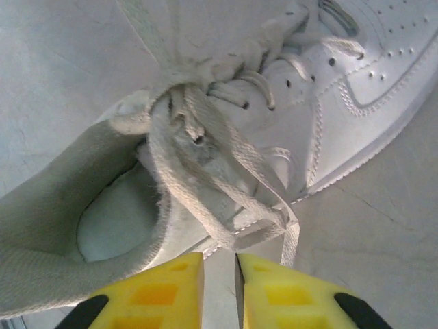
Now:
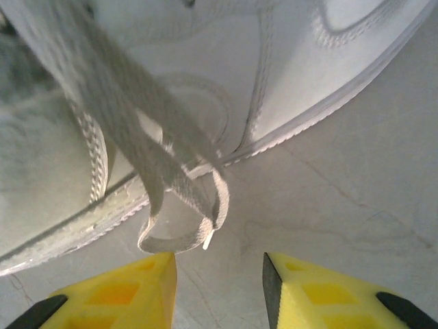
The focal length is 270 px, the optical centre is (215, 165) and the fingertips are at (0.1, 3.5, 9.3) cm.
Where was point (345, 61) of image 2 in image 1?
[374, 122]
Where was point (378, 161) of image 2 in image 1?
[419, 191]
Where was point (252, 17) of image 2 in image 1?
[306, 107]
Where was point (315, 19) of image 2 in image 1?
[348, 101]
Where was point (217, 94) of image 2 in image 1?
[289, 156]
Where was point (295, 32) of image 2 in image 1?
[336, 110]
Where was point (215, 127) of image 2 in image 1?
[288, 176]
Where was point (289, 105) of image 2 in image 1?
[337, 157]
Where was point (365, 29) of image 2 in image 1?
[385, 101]
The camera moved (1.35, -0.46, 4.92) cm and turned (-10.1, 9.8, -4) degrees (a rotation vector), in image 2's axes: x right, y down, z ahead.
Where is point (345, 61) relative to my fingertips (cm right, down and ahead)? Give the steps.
Same point in image 1: (374, 122)
Lens distortion: small
With the camera's turn undone = (374, 122) rotated by (10.1, -9.8, 4) degrees = (326, 86)
Disparity in y = 86 − 61 = 25 px
Pixels from centre = 86 − 165 = -79 px
Depth = (focal length × move down − pixels from centre × move ahead) / disparity = (270 × (-0.46) − (-79) × 4.92) / 25 = (-124.2 − (-388.68)) / 25 = 264.48 / 25 = 10.6 cm
Right of the camera = (x − centre x) × depth / focal length = (345 − 215) × 10.6 / 270 = 5.1 cm
Down from the camera = (y − centre y) × depth / focal length = (61 − 165) × 10.6 / 270 = -4.1 cm
From the fingertips = (right, down, depth) − fingertips = (5.1, -4.1, 10.6) − (0.1, 3.5, 9.3) = (5.0, -7.6, 1.3) cm
Between the fingers? no
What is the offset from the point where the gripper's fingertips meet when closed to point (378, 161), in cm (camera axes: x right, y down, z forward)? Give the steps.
Same point in image 1: (419, 191)
Lens distortion: small
With the camera's turn undone = (419, 191) rotated by (10.1, -9.8, 4) degrees = (353, 154)
Disparity in x = 353 − 378 = -25 px
Pixels from centre = 353 − 215 = 138 px
Depth = (focal length × move right − pixels from centre × move ahead) / disparity = (270 × 1.35 − 138 × 4.92) / (-25) = (364.5 − 678.96) / (-25) = -314.46 / (-25) = 12.6 cm
Right of the camera = (x − centre x) × depth / focal length = (378 − 215) × 12.6 / 270 = 7.6 cm
Down from the camera = (y − centre y) × depth / focal length = (161 − 165) × 12.6 / 270 = -0.2 cm
From the fingertips = (right, down, depth) − fingertips = (7.6, -0.2, 12.6) − (0.1, 3.5, 9.3) = (7.5, -3.7, 3.3) cm
Between the fingers? no
